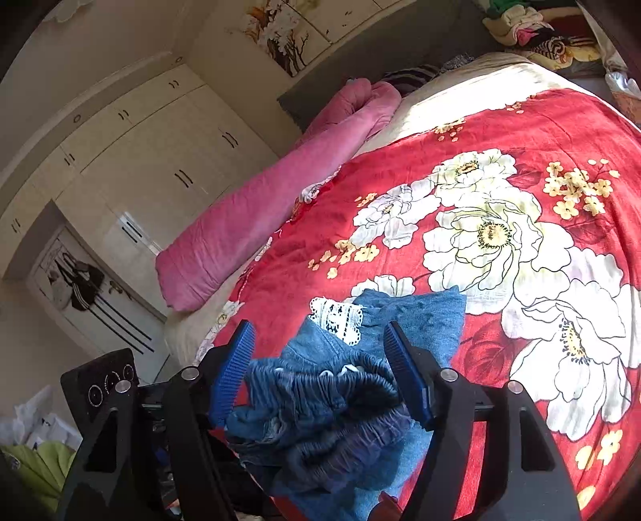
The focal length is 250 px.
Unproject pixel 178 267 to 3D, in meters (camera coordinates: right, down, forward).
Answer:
(-0.480, 0.012, 0.750)

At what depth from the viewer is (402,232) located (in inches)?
12.53

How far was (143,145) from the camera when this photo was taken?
188.8 centimetres

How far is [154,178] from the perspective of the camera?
77.97 inches

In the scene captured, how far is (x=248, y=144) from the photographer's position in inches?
107.10

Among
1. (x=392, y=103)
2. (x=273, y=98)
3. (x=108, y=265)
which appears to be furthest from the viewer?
(x=273, y=98)

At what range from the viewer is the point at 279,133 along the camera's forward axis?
8.734 feet

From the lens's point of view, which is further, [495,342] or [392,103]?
[392,103]

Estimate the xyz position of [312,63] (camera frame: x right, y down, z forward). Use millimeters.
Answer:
(-57, -1920, 1787)

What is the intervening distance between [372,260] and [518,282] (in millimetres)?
195

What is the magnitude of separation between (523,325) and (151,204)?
2.639m

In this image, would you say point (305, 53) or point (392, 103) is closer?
point (392, 103)

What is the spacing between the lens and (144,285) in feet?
6.304

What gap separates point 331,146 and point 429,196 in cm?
60.6

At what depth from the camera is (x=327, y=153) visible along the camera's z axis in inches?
32.18

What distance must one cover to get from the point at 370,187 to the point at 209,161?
98.27 inches

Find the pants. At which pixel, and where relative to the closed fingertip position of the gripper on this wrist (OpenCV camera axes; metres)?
[329,393], offset (0.006, 0.047, 0.013)

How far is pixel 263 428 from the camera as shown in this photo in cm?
15.2
